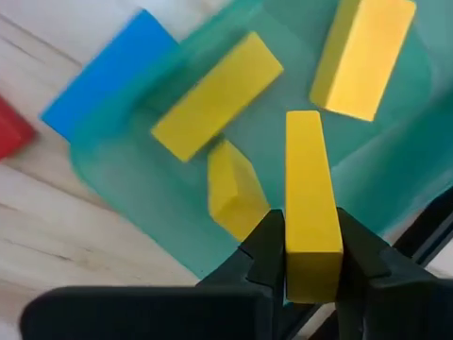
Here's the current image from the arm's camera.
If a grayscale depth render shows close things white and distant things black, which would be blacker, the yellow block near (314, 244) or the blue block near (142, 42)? the blue block
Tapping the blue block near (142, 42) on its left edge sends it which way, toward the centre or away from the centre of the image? toward the centre
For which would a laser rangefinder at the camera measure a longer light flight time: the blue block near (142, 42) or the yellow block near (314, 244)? the blue block
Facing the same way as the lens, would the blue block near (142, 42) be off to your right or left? left
